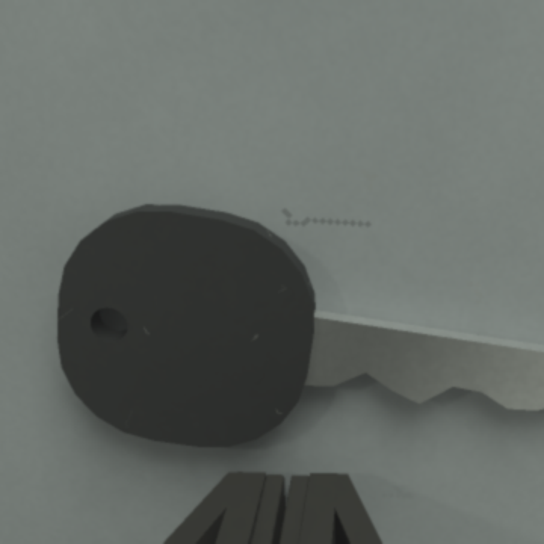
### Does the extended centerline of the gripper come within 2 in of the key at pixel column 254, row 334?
Yes.

